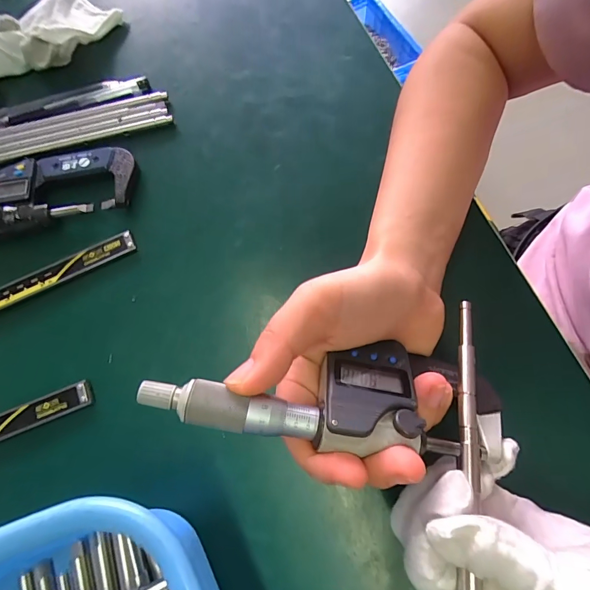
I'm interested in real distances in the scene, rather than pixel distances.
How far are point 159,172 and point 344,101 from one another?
0.518 ft

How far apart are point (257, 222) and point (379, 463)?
0.187 metres

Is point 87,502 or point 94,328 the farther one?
point 94,328

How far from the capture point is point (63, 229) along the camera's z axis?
27.8 cm

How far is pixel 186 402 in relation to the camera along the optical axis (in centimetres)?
15.3

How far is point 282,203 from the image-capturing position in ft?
0.917

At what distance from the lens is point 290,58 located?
308 mm

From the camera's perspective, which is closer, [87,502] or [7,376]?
[87,502]

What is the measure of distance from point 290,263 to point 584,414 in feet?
0.704

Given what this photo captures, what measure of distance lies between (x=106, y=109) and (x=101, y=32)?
6.7 cm

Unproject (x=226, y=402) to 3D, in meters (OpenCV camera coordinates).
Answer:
(-0.027, 0.043, 0.152)

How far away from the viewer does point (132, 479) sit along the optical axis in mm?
229

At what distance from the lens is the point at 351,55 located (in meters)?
0.306

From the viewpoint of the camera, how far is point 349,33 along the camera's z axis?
31.2 centimetres

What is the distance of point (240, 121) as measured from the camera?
30.7cm

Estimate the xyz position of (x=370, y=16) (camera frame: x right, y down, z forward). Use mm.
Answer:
(209, -768, 1011)

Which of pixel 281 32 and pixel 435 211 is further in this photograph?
pixel 281 32

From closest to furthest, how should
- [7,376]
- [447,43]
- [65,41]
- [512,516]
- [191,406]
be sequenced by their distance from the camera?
1. [191,406]
2. [512,516]
3. [447,43]
4. [7,376]
5. [65,41]

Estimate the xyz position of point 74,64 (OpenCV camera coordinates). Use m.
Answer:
(-0.186, -0.196, 0.323)

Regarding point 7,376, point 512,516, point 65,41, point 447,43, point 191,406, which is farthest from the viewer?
point 65,41

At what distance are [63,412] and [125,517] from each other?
0.370 feet

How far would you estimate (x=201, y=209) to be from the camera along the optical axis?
0.933ft

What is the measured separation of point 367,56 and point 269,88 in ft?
0.276
